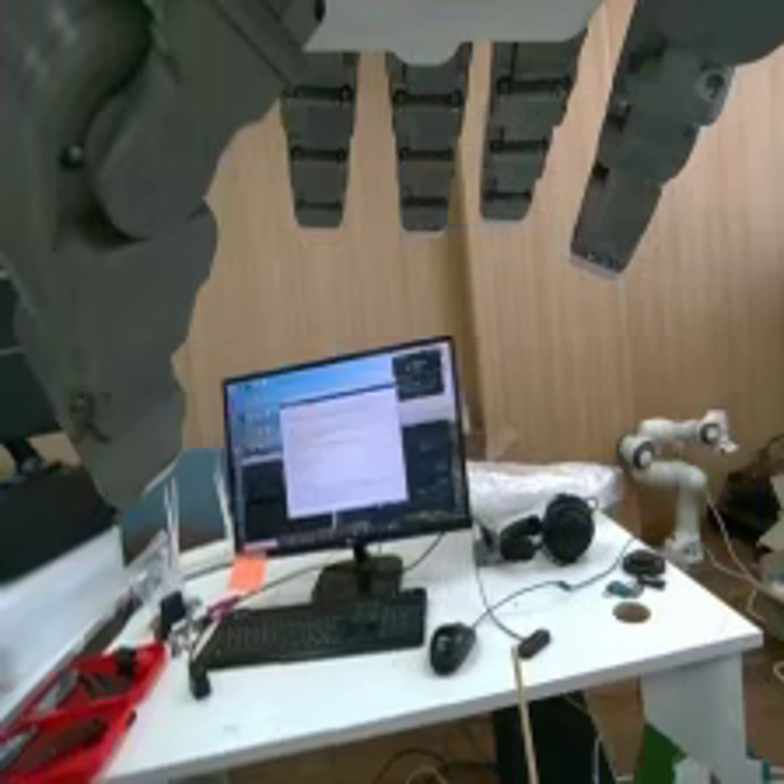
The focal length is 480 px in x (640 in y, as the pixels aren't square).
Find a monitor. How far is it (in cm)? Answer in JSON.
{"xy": [358, 449], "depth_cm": 107.8}
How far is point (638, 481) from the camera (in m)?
2.54
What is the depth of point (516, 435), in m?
2.48
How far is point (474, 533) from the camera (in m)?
1.24
